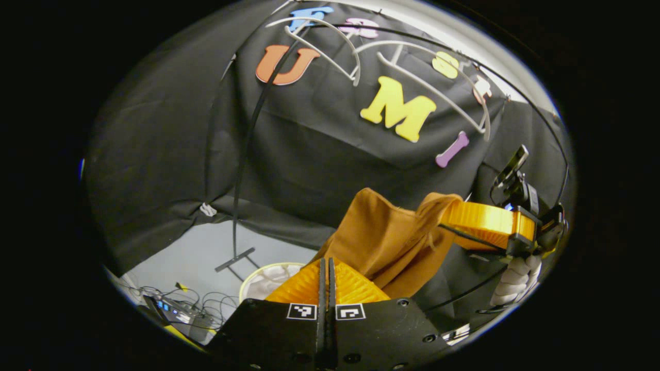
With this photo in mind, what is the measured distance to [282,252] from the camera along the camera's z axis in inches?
41.70

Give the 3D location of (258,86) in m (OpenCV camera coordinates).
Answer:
(-0.354, -0.549, 0.583)

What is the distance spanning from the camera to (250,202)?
1.030 metres

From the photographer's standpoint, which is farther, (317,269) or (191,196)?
(191,196)

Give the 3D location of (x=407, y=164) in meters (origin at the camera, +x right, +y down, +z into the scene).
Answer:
(0.364, -0.135, 0.758)

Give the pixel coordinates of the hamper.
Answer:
(260, 273)

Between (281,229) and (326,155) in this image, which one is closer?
(326,155)

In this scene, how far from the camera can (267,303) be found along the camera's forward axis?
0.199 ft

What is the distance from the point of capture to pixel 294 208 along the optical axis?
97.7cm

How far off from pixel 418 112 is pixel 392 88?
0.173m

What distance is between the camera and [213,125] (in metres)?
0.656

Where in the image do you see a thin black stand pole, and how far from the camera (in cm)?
[243,156], 43.7 cm

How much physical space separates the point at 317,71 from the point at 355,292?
2.654 ft

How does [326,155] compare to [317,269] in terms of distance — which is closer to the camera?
[317,269]

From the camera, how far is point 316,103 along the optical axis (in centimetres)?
62.7

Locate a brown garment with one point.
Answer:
[392,231]

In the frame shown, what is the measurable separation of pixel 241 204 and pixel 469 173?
1.487 m

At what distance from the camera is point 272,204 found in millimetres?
1011

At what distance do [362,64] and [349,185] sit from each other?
0.693 m

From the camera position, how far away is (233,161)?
0.814 m
